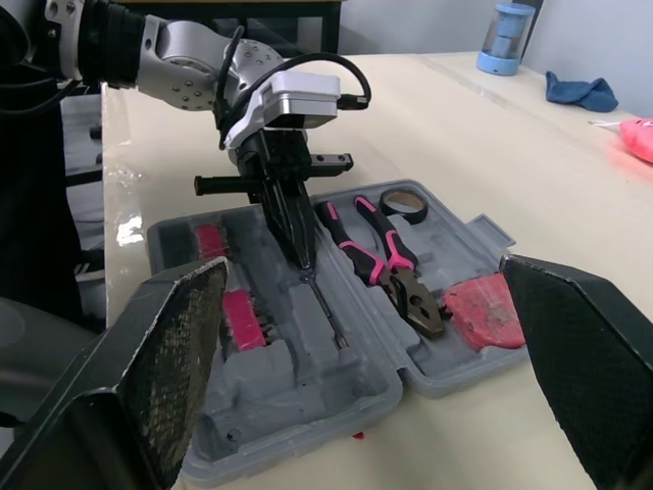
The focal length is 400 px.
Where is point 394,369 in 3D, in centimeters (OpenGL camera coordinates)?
(3.8, -7.2, -23.2)

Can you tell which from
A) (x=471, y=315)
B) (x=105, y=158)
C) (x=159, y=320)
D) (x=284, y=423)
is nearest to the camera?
(x=159, y=320)

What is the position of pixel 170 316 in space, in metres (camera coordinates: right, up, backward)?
(-0.027, -0.012, -0.068)

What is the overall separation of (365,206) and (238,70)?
14.7 centimetres

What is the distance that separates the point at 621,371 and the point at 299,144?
10.39 inches

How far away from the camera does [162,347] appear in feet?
0.214

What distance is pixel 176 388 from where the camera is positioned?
0.069 metres

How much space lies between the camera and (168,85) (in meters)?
0.318

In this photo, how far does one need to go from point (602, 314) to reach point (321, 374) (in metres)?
0.187

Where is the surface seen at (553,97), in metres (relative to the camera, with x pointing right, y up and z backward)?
(0.369, 0.239, -0.655)

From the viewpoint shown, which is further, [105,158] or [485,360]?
[105,158]

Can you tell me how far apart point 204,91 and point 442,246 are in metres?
0.231

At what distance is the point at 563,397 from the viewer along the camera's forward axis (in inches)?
3.00

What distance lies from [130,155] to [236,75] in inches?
7.53

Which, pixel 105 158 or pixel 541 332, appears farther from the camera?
pixel 105 158

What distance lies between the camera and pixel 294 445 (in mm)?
196

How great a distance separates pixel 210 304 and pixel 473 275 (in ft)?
0.837

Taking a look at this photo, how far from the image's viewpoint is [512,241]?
0.316 metres

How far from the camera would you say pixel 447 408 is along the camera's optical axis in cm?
23.0

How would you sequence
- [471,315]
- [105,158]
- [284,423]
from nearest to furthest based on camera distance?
1. [284,423]
2. [471,315]
3. [105,158]

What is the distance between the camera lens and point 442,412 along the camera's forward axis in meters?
0.227

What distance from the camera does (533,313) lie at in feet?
0.288
